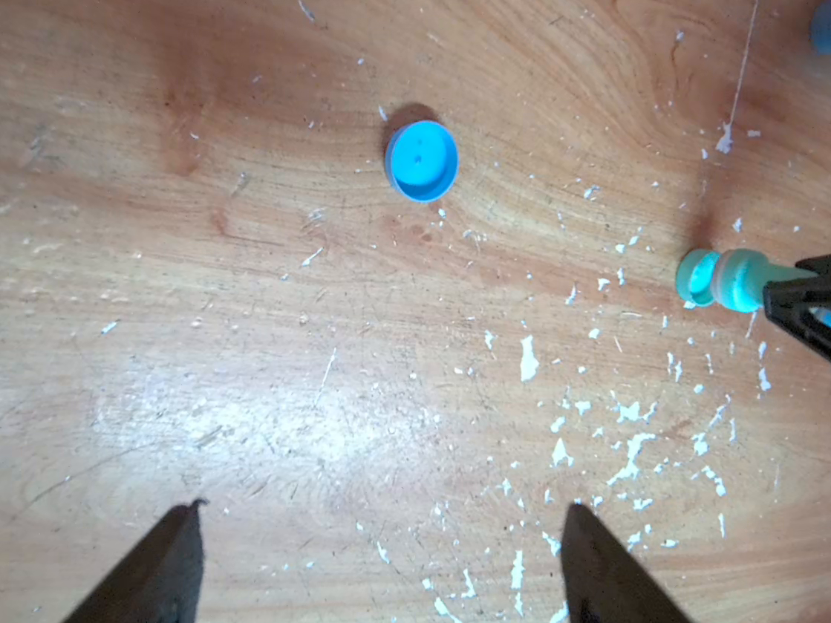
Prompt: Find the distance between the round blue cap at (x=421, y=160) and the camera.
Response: I'd say 7.1 inches.

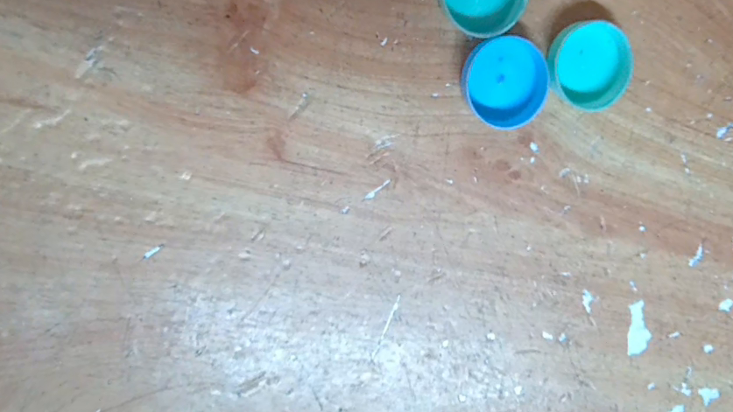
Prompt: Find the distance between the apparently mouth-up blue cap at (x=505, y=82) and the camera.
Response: I'd say 7.2 inches.

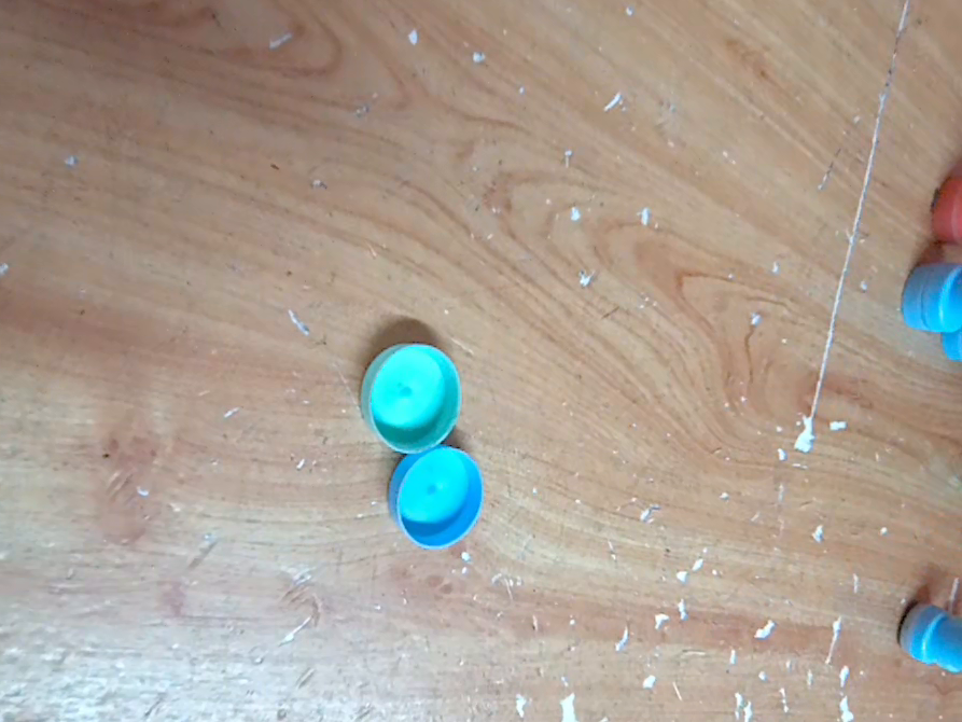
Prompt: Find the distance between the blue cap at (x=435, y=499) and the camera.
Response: I'd say 8.0 inches.

